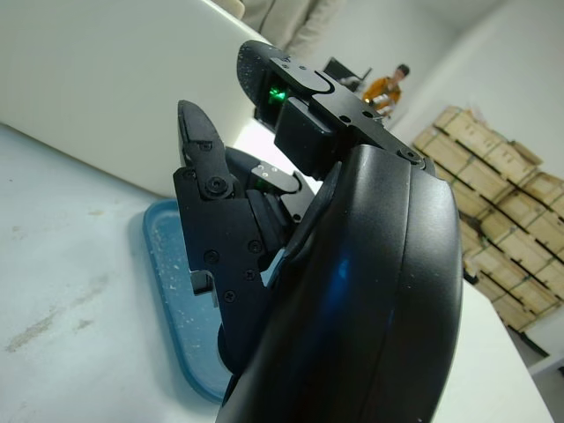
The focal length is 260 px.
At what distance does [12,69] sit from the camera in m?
0.204

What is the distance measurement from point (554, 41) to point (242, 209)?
4.191 metres

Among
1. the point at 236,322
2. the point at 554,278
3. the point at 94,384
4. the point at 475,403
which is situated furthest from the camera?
the point at 554,278

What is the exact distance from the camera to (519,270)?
2784 millimetres

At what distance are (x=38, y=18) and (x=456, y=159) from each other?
3675 millimetres

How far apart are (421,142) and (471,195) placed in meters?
0.844

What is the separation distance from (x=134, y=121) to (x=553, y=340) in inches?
165.93

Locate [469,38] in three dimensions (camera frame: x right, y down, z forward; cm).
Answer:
(227.3, -195.0, 299.8)

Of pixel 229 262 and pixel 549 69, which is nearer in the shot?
pixel 229 262

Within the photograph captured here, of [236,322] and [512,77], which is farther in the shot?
[512,77]

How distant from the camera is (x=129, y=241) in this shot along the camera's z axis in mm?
220

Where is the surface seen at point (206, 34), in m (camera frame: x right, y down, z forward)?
(-0.050, -0.132, 0.201)

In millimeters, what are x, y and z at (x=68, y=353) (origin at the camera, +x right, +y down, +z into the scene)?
(-116, 83, 147)

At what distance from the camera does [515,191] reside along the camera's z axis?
109.52 inches

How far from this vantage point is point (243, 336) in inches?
2.63

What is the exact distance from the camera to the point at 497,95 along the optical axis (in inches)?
113.55

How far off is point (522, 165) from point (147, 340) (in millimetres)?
3702

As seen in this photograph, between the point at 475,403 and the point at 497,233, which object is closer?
the point at 475,403

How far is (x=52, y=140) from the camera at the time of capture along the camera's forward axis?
0.765 feet

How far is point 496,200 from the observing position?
2.895 m

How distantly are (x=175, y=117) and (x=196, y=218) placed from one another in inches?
7.21

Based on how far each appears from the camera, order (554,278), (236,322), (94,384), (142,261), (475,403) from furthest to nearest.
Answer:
1. (554,278)
2. (475,403)
3. (142,261)
4. (94,384)
5. (236,322)

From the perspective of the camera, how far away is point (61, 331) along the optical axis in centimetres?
15.3
